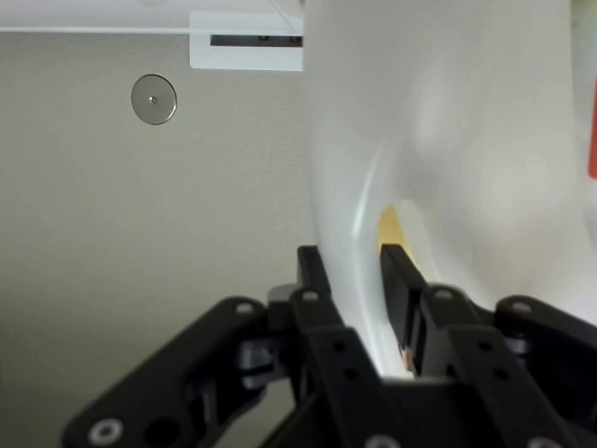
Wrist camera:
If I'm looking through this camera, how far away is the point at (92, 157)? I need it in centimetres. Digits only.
99.7
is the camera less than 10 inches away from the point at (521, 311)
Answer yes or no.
yes
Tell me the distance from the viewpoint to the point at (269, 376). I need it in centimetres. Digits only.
12.0
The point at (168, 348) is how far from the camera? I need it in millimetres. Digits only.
100
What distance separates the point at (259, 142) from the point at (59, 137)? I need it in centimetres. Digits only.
45.4
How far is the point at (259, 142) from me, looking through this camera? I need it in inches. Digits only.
38.0
